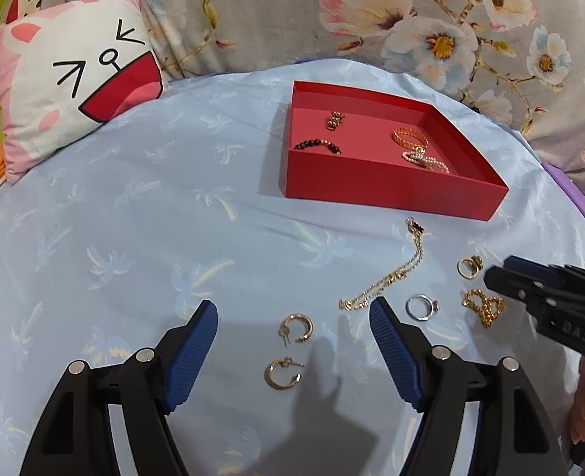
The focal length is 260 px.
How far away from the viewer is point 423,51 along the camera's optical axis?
386 mm

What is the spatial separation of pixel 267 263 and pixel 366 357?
0.09 m

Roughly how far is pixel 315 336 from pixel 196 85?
0.48 metres

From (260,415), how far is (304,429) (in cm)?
2.4

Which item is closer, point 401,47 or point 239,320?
point 239,320

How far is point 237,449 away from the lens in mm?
96

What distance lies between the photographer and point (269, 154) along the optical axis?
0.28 m

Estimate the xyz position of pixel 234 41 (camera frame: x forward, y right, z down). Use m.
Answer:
(0.410, -0.118, -0.398)

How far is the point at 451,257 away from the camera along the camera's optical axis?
197 mm

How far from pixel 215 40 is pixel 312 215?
46.5 centimetres

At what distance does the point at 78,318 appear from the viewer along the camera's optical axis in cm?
12.7

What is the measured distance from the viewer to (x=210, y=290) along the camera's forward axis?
0.523 feet

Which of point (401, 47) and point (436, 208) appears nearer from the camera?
point (436, 208)

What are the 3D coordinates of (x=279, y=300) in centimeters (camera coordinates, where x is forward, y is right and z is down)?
(16.0, -0.8, 3.9)

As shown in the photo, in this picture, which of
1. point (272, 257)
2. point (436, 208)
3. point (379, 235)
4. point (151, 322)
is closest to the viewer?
point (151, 322)

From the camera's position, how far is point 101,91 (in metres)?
0.29

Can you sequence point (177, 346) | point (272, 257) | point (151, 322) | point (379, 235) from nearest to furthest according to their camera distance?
point (177, 346)
point (151, 322)
point (272, 257)
point (379, 235)

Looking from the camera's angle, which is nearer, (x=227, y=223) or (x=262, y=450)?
(x=262, y=450)

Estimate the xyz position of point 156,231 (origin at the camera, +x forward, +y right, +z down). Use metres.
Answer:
(0.189, -0.109, -0.005)

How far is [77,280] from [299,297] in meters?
0.17

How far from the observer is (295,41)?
420 mm

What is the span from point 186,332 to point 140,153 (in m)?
0.28

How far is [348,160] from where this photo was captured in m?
0.20
